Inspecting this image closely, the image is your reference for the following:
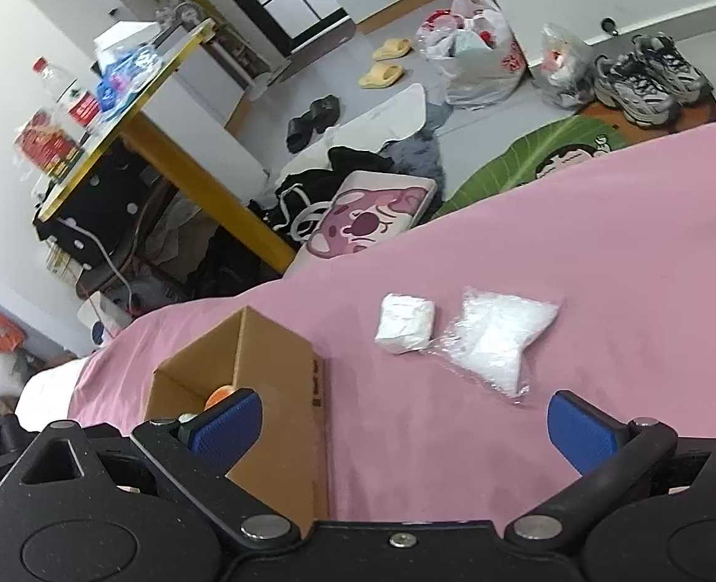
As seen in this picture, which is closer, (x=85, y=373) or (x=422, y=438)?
(x=422, y=438)

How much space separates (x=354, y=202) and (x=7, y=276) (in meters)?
1.247

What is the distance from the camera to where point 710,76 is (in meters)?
0.805

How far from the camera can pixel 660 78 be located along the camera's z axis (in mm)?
797

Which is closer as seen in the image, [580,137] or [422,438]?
[422,438]

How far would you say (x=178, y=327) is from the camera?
0.630m

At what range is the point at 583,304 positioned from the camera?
28.6 centimetres

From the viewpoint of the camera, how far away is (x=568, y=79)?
95.6cm

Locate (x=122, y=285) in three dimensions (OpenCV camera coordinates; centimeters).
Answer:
(-74.3, -1.5, 132.3)

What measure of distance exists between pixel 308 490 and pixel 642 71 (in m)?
1.061

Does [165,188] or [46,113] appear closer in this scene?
[46,113]

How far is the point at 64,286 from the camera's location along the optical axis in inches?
56.45

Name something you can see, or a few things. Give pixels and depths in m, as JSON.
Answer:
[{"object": "wad", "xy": [406, 323], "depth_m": 0.350}, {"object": "box", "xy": [272, 369], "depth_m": 0.349}, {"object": "bag", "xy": [499, 338], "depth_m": 0.289}]

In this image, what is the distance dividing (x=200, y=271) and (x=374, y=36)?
61.43 inches

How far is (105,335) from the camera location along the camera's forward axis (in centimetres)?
128.2

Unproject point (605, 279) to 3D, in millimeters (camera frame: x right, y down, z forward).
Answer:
(169, -8, 285)

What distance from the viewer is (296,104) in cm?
225.9

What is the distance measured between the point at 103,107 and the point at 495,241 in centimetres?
75.6
